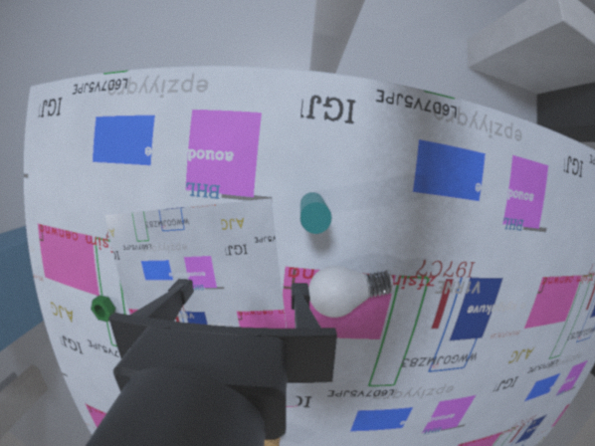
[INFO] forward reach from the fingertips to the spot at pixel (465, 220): 0.136 metres
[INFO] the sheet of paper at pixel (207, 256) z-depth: 0.301 metres
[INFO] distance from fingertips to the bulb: 0.130 metres
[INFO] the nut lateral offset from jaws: left 0.237 metres
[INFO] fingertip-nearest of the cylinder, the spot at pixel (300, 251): the cylinder
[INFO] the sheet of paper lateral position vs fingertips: left 0.064 metres
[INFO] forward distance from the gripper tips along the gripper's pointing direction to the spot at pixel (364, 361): 0.141 metres
